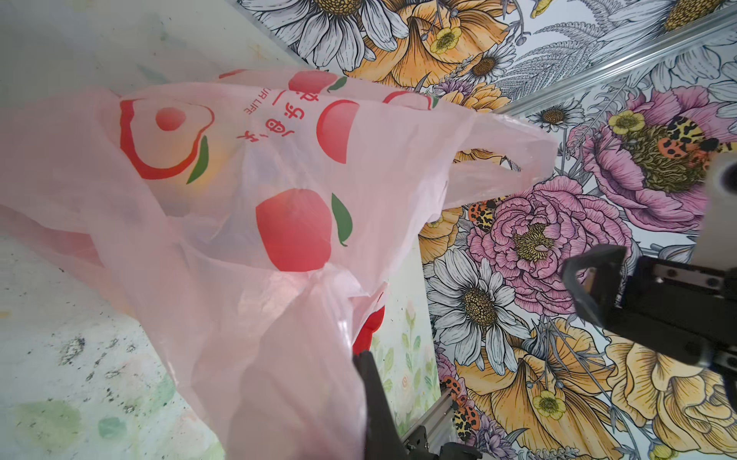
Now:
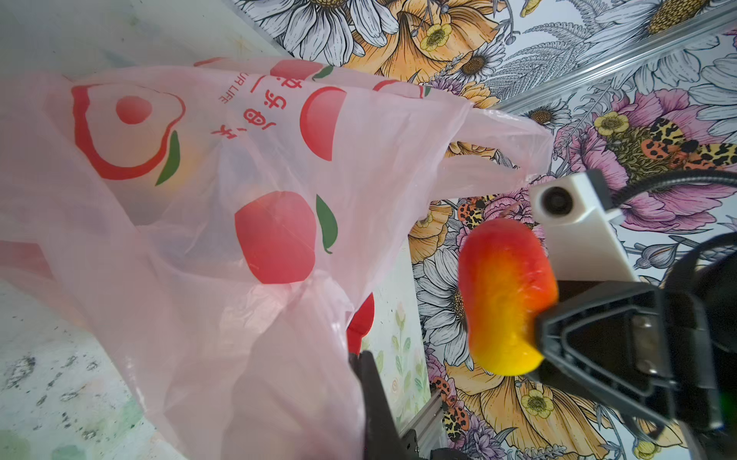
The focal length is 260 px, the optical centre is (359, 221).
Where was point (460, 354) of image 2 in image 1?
[471, 353]
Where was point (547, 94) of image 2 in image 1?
[559, 93]
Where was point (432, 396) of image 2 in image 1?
[442, 394]
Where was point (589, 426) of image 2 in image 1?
[603, 428]
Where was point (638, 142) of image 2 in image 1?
[655, 141]
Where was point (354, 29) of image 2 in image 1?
[365, 35]
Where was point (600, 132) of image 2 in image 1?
[614, 130]
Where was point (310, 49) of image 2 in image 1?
[323, 55]
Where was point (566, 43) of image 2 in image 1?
[578, 42]
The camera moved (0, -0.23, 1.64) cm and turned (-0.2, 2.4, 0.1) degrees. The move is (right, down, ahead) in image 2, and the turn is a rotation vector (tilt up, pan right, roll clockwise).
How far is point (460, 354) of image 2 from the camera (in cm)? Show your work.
In image 1: (471, 353)
Lens distortion: small, but non-square pixels can throw off triangulation
Depth by eye ~ 75.7 cm
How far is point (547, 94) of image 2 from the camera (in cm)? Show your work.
In image 1: (559, 93)
Lens distortion: small, but non-square pixels can throw off triangulation
Depth by eye ~ 72.2 cm
